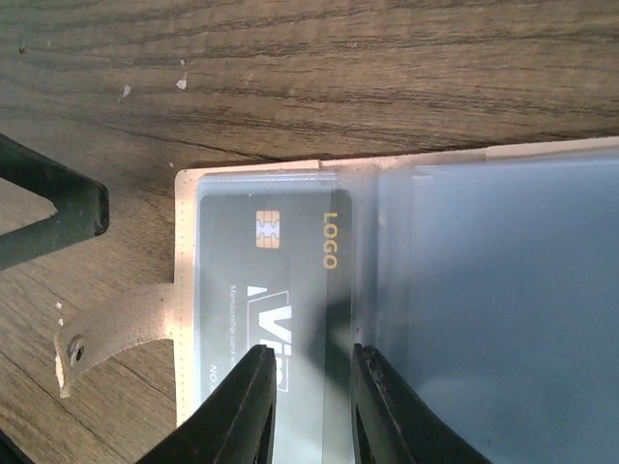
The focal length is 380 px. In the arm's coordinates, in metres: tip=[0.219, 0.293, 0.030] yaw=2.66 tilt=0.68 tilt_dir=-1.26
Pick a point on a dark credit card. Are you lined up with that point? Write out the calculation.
Dark credit card: pixel (266, 290)
Where the gripper would land if lowered straight down: (328, 359)
Error right in the image ≈ -0.020 m
Error up in the image ≈ 0.018 m
Image right, in the arm's axes = (cos(yaw), sin(yaw)) = (cos(2.66), sin(2.66)) = (-0.886, 0.463)
Image up, in the arm's axes = (-sin(yaw), cos(yaw)) = (-0.463, -0.886)
Move = error right * image right + error up * image up = -0.020 * (-0.886, 0.463) + 0.018 * (-0.463, -0.886) = (0.009, -0.025) m
Goal = tip + move = (0.219, 0.293) + (0.009, -0.025) = (0.228, 0.268) m
Length of the move = sqrt(0.009^2 + (-0.025)^2) = 0.027 m
Lined up (within 0.02 m)? 0.027 >= 0.02, so no
